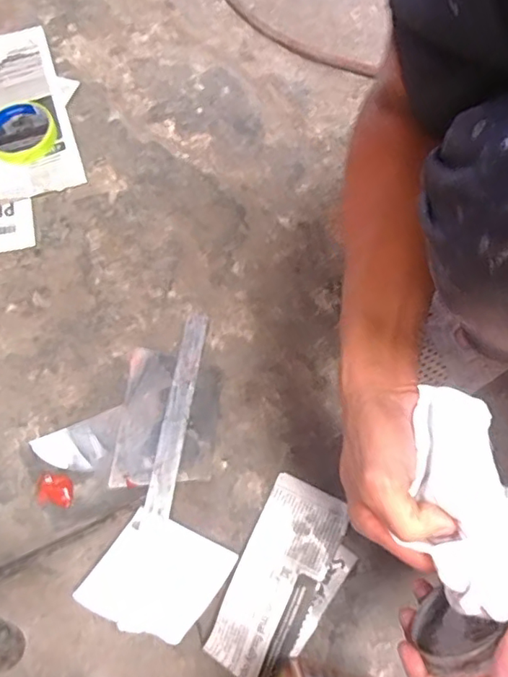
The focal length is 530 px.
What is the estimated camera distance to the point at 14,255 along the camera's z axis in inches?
24.77

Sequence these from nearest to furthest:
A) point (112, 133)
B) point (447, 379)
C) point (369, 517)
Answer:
point (369, 517)
point (447, 379)
point (112, 133)

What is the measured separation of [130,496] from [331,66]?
0.60m

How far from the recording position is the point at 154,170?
67.0 centimetres

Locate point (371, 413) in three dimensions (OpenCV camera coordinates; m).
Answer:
(0.073, 0.046, 0.327)

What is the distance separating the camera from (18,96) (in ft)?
2.33

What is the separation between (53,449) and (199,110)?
1.534 feet

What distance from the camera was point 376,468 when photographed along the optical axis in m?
0.30

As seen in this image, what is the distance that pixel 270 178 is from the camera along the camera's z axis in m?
0.66

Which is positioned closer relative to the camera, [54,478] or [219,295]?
[54,478]

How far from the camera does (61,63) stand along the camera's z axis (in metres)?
0.74

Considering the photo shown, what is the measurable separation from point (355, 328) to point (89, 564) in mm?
343

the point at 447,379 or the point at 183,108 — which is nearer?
the point at 447,379

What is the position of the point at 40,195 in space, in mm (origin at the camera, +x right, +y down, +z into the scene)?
(-265, -176, 655)

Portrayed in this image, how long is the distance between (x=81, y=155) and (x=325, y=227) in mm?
321

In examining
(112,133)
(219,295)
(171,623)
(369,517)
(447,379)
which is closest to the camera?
(369,517)

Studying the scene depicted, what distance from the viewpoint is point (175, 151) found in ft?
2.23

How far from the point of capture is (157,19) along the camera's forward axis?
77.1 centimetres

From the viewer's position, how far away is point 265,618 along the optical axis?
1.547 feet

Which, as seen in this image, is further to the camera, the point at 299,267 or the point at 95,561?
the point at 299,267

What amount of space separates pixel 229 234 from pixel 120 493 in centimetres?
31.5

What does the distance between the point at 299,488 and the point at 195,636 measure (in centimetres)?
15.9

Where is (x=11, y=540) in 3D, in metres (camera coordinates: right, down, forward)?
(-0.233, 0.193, 0.507)
